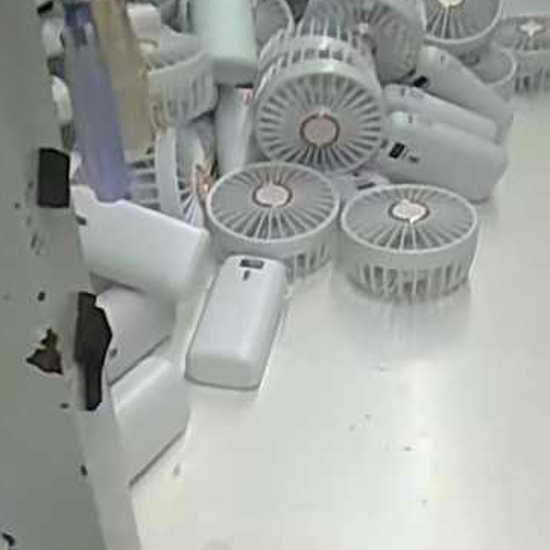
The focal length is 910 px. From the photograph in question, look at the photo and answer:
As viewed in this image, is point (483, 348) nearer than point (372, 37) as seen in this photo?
Yes

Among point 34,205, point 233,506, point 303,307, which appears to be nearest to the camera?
point 34,205

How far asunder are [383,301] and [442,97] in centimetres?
18.1

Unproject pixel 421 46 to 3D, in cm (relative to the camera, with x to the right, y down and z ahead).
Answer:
(10.7, -16.7, 67.6)

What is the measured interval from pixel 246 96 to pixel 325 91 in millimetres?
90

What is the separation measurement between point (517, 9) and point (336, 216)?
386 mm

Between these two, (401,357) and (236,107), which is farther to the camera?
(236,107)

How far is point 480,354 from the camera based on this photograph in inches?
21.39

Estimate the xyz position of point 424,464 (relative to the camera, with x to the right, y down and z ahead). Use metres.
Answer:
(0.079, 0.100, 0.478)

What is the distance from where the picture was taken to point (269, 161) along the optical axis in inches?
25.21

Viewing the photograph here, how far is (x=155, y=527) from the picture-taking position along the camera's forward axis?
17.53 inches

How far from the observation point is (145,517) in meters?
0.45

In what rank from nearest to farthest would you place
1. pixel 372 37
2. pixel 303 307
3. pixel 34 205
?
pixel 34 205
pixel 303 307
pixel 372 37

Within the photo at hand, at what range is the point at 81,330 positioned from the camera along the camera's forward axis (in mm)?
288

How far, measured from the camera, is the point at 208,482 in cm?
47.0

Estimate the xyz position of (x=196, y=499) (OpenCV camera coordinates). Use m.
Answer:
(-0.040, 0.114, 0.461)

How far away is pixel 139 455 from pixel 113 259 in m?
0.11

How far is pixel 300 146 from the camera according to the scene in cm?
62.8

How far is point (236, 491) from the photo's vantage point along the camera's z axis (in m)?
0.47

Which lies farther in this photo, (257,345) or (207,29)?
(207,29)

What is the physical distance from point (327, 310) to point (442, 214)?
0.10 meters

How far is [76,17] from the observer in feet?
0.74

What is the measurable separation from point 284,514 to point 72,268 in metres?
0.22
